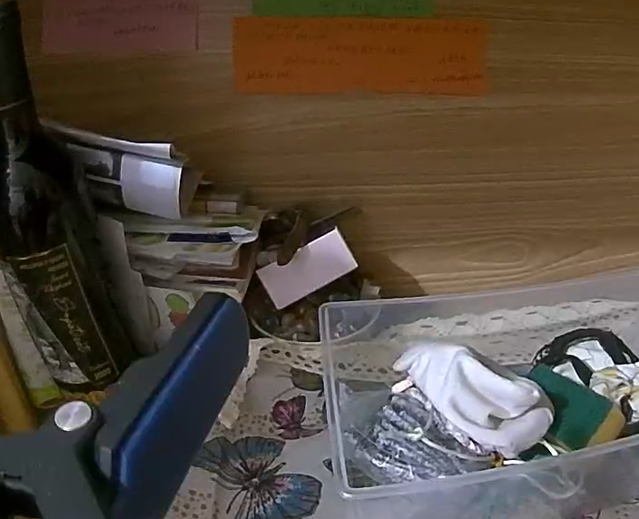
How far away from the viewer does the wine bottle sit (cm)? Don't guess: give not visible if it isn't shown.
Estimated at 29 centimetres.
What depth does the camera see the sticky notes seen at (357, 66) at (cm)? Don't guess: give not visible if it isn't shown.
42 centimetres.
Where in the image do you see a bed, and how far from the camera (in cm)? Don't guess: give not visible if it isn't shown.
not visible
